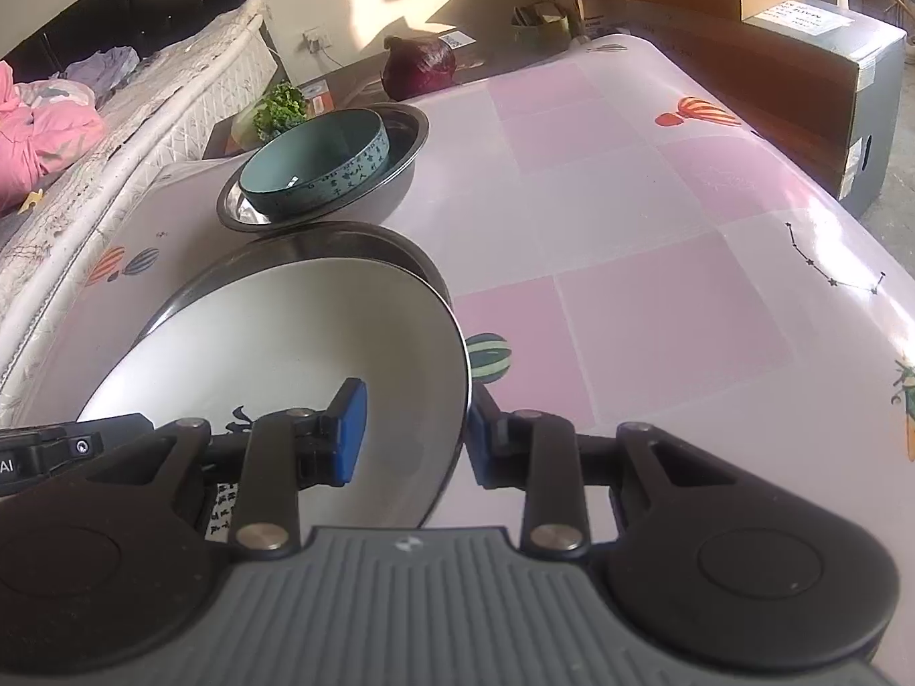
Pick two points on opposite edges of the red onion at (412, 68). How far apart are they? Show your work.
True size: about 9.0 cm
Edge pixels: (383, 68), (454, 69)
Apparent size = sqrt((454 - 383)^2 + (69 - 68)^2) = 71 px
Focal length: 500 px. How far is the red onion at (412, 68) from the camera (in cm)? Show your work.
Distance from the camera = focal length * true size / apparent size = 500 * 9.0 / 71 = 63.4 cm
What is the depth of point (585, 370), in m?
0.22
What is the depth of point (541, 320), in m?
0.25
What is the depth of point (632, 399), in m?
0.20
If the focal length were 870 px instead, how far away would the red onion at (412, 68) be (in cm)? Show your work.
Distance from the camera = focal length * true size / apparent size = 870 * 9.0 / 71 = 110.3 cm
